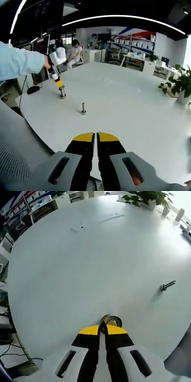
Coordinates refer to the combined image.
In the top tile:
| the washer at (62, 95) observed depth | 0.447m |
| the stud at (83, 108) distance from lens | 0.357m |
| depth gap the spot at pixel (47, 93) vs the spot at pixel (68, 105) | 0.079m |
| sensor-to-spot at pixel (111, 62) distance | 4.321m |
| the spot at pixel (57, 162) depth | 0.044m |
